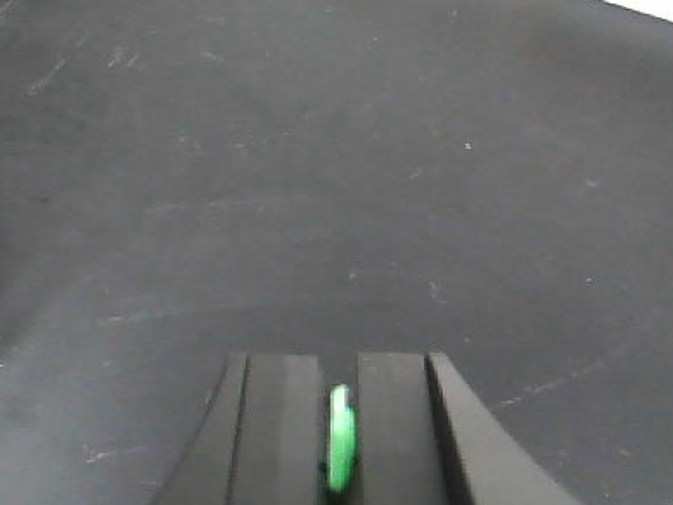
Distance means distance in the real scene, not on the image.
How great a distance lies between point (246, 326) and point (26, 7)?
11.09 inches

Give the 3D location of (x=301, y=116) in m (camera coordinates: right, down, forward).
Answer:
(-0.020, -0.078, 0.486)

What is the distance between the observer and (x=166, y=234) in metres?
0.452

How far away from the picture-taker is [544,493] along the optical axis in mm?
85

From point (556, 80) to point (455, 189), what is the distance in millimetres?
96

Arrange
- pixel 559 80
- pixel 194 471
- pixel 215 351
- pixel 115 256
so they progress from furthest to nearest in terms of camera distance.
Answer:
1. pixel 559 80
2. pixel 115 256
3. pixel 215 351
4. pixel 194 471

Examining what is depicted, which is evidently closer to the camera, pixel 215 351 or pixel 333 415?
pixel 333 415

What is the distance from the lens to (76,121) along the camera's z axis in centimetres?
49.6

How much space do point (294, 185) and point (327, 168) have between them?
2.1 cm

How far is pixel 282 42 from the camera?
517mm

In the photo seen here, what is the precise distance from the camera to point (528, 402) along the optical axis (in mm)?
392

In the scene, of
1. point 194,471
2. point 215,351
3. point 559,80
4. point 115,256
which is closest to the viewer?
point 194,471

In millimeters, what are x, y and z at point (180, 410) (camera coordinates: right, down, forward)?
(-72, 73, 403)

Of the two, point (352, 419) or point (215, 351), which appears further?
point (215, 351)

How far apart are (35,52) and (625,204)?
361 mm

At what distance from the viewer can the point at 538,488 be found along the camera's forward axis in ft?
0.281

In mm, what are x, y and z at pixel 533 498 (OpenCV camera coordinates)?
(19, 23, 84)

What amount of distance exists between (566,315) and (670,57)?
0.593ft

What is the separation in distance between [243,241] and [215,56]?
13.6 centimetres

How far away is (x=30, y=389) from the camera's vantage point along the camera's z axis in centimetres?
41.4

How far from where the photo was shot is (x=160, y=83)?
1.665ft

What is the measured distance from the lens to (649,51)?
49.1 cm
